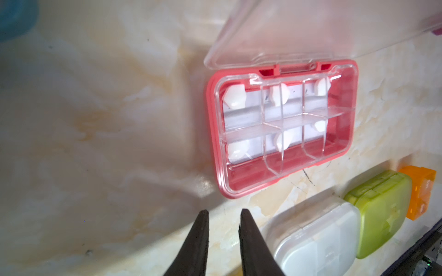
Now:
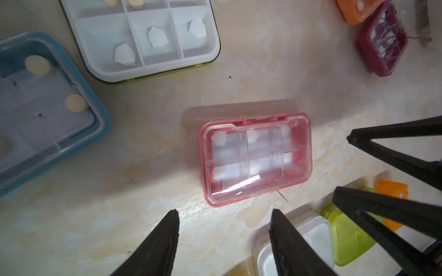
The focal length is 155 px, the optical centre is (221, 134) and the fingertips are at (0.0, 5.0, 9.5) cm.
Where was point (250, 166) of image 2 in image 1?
[277, 140]
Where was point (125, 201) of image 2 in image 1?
[78, 170]
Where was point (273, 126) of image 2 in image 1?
[309, 80]
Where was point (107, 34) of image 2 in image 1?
out of view
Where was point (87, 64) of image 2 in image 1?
out of view
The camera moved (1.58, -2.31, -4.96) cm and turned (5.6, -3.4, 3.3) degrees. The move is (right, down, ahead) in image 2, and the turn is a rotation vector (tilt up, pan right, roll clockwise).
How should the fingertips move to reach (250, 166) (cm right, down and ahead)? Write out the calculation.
Match in image 1: (277, 140)
Lens distortion: small
With the camera's turn undone = (277, 140) rotated by (-5.6, 3.4, -3.3) degrees = (289, 152)
Disparity in x = 289 - 250 = 39 px
Pixels from centre = 289 - 221 = 68 px
Depth = (focal length * move right - pixels from centre * move ahead) / disparity = (155 * 1.58 - 68 * (-4.96)) / 39 = (244.9 - (-337.28)) / 39 = 582.18 / 39 = 14.9 cm
Right of the camera ≈ 2.8 cm
Down from the camera ≈ 2.9 cm
From the fingertips = (right, down, depth) - fingertips = (2.8, 2.9, 14.9) - (0.0, 5.0, 9.5) = (2.8, -2.1, 5.4) cm
Between the fingers? no
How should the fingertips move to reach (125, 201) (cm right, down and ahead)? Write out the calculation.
Match in image 1: (78, 170)
Lens distortion: small
With the camera's turn undone = (78, 170) rotated by (-5.6, 3.4, -3.3) degrees = (93, 192)
Disparity in x = 93 - 125 = -32 px
Pixels from centre = 93 - 221 = -128 px
Depth = (focal length * move right - pixels from centre * move ahead) / disparity = (155 * 1.58 - (-128) * (-4.96)) / (-32) = (244.9 - 634.88) / (-32) = -389.98 / (-32) = 12.2 cm
Right of the camera ≈ -7.6 cm
Down from the camera ≈ 4.9 cm
From the fingertips = (right, down, depth) - fingertips = (-7.6, 4.9, 12.2) - (0.0, 5.0, 9.5) = (-7.6, -0.1, 2.7) cm
Between the fingers? no
